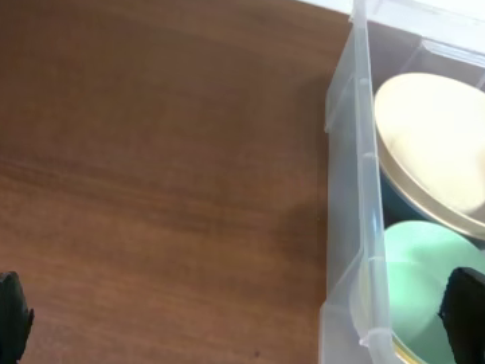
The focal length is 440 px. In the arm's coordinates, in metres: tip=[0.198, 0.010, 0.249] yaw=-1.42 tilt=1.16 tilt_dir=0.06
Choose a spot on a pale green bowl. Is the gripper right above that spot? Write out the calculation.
Pale green bowl: pixel (429, 250)
Where the gripper would land: below the image
Error right in the image ~ 0.210 m
Error up in the image ~ 0.128 m
Image right, in the arm's axes = (cos(yaw), sin(yaw)) = (cos(-1.42), sin(-1.42)) = (0.150, -0.989)
Image up, in the arm's axes = (-sin(yaw), cos(yaw)) = (0.989, 0.150)
Move = error right * image right + error up * image up = 0.210 * (0.150, -0.989) + 0.128 * (0.989, 0.150) = (0.158, -0.188) m
Goal = tip + move = (0.198, 0.010) + (0.158, -0.188) = (0.356, -0.178) m
Distance to move = sqrt(0.158**2 + (-0.188)**2) = 0.246 m
Lined up (within 0.02 m)? 0.246 >= 0.02, so no
